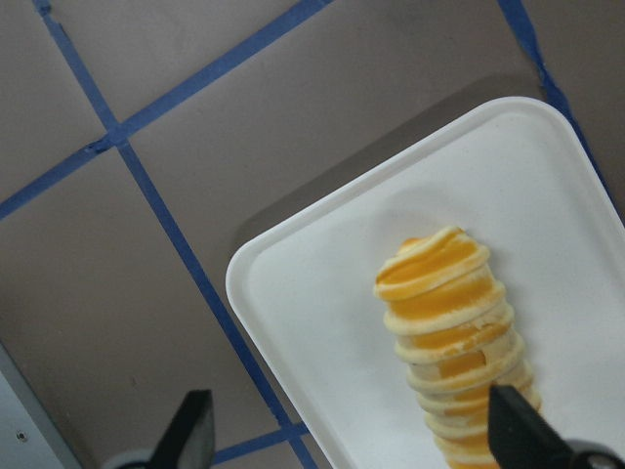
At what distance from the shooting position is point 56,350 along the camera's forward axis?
348 millimetres

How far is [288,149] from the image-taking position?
0.273 meters

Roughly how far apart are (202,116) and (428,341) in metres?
0.186

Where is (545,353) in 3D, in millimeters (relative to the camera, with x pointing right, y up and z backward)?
(135, -69, -265)

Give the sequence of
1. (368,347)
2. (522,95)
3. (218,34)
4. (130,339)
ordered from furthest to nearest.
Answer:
(130,339), (368,347), (218,34), (522,95)

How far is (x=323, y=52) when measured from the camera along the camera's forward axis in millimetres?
256

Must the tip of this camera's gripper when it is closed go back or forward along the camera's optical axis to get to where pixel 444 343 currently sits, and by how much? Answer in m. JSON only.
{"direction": "forward", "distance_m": 0.074}

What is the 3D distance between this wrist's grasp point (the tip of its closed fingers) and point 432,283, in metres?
0.092

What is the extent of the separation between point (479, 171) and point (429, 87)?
0.054 metres

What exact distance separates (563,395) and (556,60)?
19.0cm

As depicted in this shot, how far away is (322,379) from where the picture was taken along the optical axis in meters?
0.301

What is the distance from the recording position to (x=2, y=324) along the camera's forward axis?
0.354 metres

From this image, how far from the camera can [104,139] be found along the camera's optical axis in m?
0.298

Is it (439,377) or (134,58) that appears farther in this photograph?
(134,58)

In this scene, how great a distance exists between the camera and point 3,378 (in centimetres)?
35.2

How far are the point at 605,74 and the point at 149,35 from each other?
10.04 inches

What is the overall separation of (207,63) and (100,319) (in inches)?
7.81

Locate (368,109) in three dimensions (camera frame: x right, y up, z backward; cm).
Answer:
(3.1, 7.1, -25.8)

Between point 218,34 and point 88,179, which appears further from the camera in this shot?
point 88,179

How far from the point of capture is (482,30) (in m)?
0.236

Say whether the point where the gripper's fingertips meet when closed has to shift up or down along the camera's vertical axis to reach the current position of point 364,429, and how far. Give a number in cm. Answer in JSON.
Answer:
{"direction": "down", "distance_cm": 7.2}

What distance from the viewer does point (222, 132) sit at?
0.917 feet

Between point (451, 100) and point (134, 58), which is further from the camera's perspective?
point (134, 58)

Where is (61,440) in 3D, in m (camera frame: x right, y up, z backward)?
(-0.207, -0.167, -0.368)

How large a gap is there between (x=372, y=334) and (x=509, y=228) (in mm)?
104

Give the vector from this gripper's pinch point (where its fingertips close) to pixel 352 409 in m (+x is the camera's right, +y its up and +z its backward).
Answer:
(0.013, -0.059, -0.142)

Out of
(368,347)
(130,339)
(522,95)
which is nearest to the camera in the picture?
(522,95)
